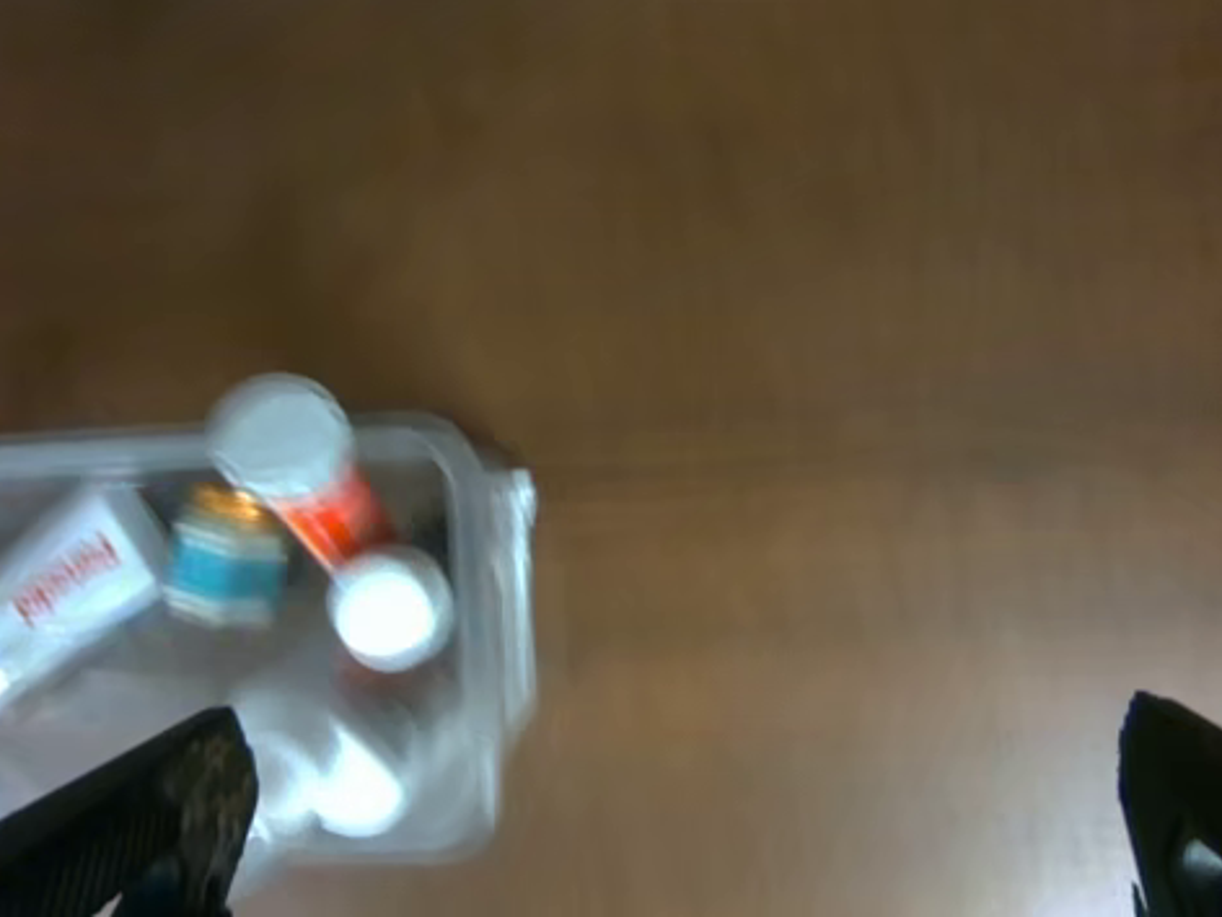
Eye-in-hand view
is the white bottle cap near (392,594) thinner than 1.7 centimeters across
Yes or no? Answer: No.
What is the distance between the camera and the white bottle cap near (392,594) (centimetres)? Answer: ~23.8 centimeters.
